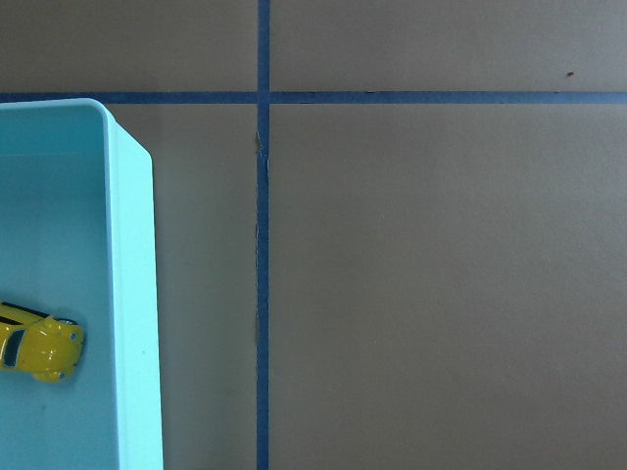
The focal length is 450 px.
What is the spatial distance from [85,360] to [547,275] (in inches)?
15.30

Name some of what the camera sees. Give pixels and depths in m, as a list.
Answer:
- bin wall [132, 294]: 0.308 m

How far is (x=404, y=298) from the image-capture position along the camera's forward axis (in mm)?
378

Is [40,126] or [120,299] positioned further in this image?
[40,126]

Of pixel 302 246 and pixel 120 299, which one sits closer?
pixel 120 299

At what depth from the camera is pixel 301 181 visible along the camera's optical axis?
37.9 cm

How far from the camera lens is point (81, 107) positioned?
10.79 inches

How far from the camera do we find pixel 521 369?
1.237ft

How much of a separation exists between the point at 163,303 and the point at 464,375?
258 mm

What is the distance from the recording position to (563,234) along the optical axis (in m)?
0.379

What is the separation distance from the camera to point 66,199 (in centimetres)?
37.4

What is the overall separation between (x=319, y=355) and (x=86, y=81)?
0.301 meters

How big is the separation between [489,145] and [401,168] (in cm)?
7.7

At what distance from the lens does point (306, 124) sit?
1.245 feet

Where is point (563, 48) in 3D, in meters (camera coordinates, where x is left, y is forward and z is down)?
(-0.211, 0.382, -0.157)

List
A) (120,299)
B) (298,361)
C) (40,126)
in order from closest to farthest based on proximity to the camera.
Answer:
(120,299), (40,126), (298,361)

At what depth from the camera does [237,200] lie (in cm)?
37.8

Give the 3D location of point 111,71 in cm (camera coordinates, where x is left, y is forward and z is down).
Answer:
(17.1, 37.9, -13.6)
